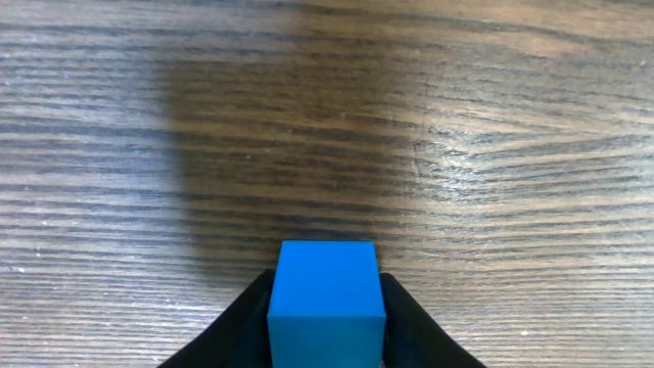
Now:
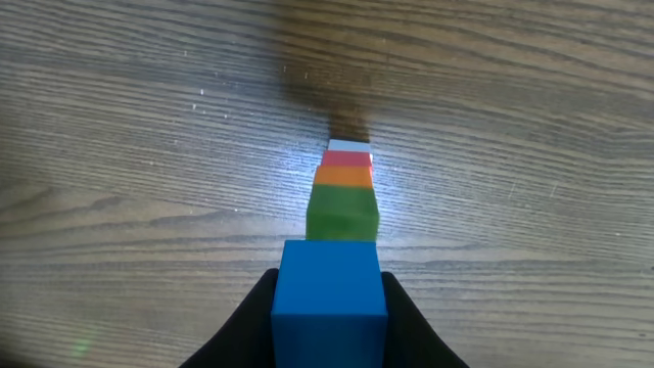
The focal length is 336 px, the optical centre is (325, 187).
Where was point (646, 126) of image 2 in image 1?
[550, 122]
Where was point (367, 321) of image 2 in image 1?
on the gripper
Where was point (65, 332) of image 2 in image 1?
out of view
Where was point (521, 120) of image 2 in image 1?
[241, 141]
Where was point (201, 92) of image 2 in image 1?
out of view
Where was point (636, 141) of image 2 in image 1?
[532, 160]
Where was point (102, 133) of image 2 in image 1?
out of view
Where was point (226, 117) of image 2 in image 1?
out of view
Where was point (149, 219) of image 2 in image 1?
out of view
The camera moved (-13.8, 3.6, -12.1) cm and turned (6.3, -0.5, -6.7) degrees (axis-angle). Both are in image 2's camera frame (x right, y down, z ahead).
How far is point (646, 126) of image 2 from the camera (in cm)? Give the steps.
In image 1: (550, 122)
Lens distortion: small
Corrected for the turn = (550, 122) rotated by (-6.3, 0.5, 6.7) degrees = (556, 186)
Disparity in x = 556 - 646 = -90 px
Pixels from centre = 556 - 325 = 231 px
Depth = (focal length · move right - pixels from centre · move ahead) / disparity = (336 · (-13.8) - 231 · (-12.1)) / (-90) = (-4636.8 - (-2795.1)) / (-90) = -1841.7 / (-90) = 20.5 cm
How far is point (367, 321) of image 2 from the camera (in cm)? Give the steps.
In image 1: it moves with the camera, so can't triangulate
Depth by eye ≈ 7.5 cm
